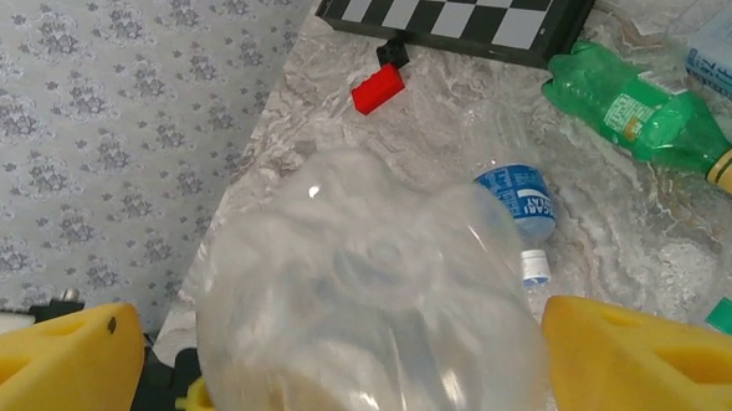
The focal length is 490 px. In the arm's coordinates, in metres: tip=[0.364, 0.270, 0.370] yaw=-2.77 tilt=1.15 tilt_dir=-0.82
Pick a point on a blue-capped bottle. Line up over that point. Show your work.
Blue-capped bottle: pixel (498, 150)
Where the gripper would land: (680, 405)
Offset right in the picture: about -0.075 m
Offset up in the picture: about 0.220 m
Picture right, in the arm's axes = (cos(yaw), sin(yaw)) = (cos(-2.77), sin(-2.77)) = (-0.932, -0.363)
Picture up, in the arm's axes = (-sin(yaw), cos(yaw)) = (0.363, -0.932)
Move = offset right * picture right + offset up * picture up = -0.075 * (-0.932, -0.363) + 0.220 * (0.363, -0.932) = (0.150, -0.178) m
Target = tip + move = (0.364, 0.270) + (0.150, -0.178) = (0.514, 0.092) m
Distance to move = sqrt(0.150^2 + (-0.178)^2) = 0.233 m
Already lined up (within 0.02 m)? 0.233 >= 0.02, so no
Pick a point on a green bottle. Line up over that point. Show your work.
Green bottle: pixel (653, 119)
Where the gripper would land: (680, 405)
Offset right in the picture: about 0.053 m (measured parallel to the ground, though from here the point appears left of the landing spot)
Offset up in the picture: about 0.170 m
Picture right, in the arm's axes = (cos(yaw), sin(yaw)) = (cos(-2.77), sin(-2.77)) = (-0.932, -0.363)
Picture up, in the arm's axes = (-sin(yaw), cos(yaw)) = (0.363, -0.932)
Move = offset right * picture right + offset up * picture up = 0.053 * (-0.932, -0.363) + 0.170 * (0.363, -0.932) = (0.012, -0.178) m
Target = tip + move = (0.364, 0.270) + (0.012, -0.178) = (0.376, 0.092) m
Distance to move = sqrt(0.012^2 + (-0.178)^2) = 0.178 m
Already lined up (within 0.02 m)? 0.178 >= 0.02, so no
